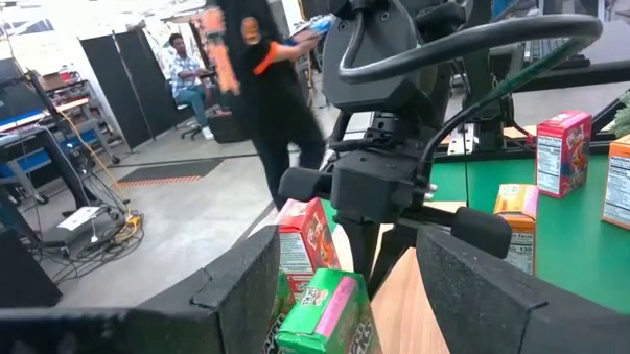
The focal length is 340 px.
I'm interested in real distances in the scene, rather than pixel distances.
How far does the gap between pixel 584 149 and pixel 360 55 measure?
0.53 meters

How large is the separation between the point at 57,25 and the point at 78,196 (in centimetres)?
301.3

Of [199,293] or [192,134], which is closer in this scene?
[199,293]

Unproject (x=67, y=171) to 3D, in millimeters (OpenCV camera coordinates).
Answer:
(-2153, -44, 2936)

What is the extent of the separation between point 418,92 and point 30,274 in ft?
9.29

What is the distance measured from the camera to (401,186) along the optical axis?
0.21 metres

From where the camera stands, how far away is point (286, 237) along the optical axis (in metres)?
0.36

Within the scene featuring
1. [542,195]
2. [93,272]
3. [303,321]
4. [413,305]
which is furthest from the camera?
[93,272]

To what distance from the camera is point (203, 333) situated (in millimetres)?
53

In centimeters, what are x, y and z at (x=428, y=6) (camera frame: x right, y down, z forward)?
(8.4, -12.6, 24.9)

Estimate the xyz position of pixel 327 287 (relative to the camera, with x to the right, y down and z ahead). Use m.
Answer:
(0.010, 0.087, 0.263)

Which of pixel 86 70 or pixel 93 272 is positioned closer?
pixel 93 272

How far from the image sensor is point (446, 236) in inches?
3.78

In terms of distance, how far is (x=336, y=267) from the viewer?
1.439 ft

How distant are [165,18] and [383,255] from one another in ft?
20.48

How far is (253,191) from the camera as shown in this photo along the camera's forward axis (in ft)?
9.91

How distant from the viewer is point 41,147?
2812mm

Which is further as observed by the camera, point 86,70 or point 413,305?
point 86,70

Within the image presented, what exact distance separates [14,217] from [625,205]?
13.020 feet

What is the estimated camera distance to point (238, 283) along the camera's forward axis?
6.9 cm

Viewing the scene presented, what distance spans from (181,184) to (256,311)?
383.9 centimetres

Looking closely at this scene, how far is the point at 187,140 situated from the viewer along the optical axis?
5.27m

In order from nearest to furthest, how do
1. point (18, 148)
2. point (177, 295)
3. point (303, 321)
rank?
point (177, 295), point (303, 321), point (18, 148)
